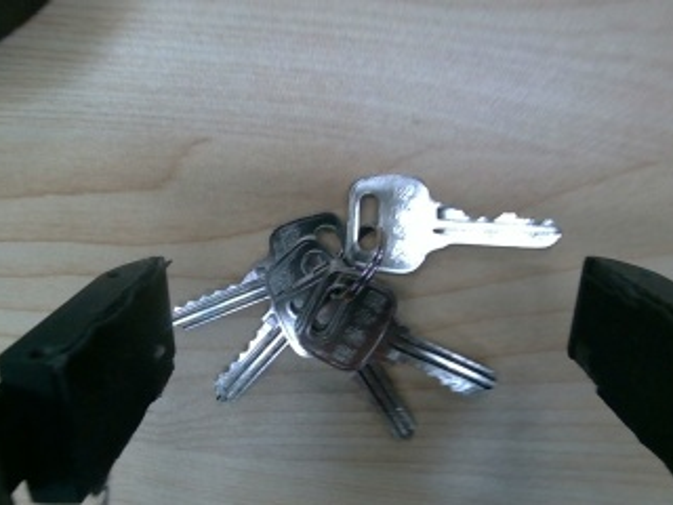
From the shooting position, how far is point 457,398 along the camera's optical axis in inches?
4.76

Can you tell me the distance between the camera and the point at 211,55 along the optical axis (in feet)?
0.367

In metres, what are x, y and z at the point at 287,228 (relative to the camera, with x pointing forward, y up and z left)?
(0.115, 0.006, 0.012)

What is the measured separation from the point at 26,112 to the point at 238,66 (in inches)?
2.26

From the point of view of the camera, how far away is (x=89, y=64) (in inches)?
4.49

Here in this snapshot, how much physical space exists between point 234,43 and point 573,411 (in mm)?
127

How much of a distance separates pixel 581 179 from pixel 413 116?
4.4cm

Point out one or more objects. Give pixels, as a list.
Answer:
- small ring [362, 247]

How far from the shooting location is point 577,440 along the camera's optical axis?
0.121 metres

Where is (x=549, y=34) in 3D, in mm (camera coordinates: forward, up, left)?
(107, 51, -50)

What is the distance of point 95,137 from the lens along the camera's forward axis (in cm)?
11.7

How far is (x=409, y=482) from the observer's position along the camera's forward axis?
0.125 meters

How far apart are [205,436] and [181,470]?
13mm

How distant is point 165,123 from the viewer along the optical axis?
0.115 meters

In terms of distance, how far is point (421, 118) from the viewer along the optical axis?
0.111 metres
